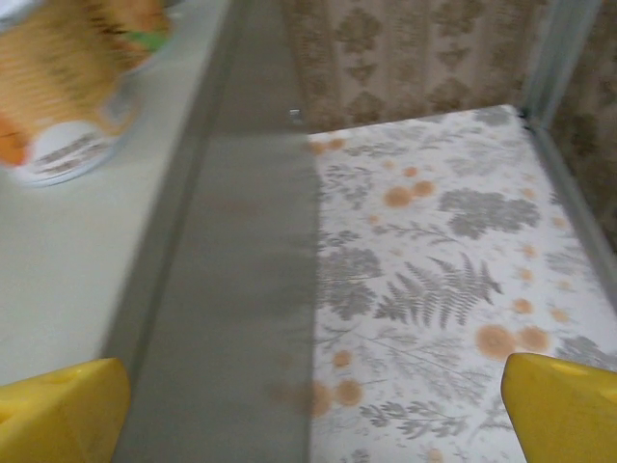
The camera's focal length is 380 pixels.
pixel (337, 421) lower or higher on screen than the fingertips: lower
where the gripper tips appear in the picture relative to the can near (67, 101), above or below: below
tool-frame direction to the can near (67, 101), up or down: up
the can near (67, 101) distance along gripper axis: 0.089 metres
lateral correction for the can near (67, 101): left
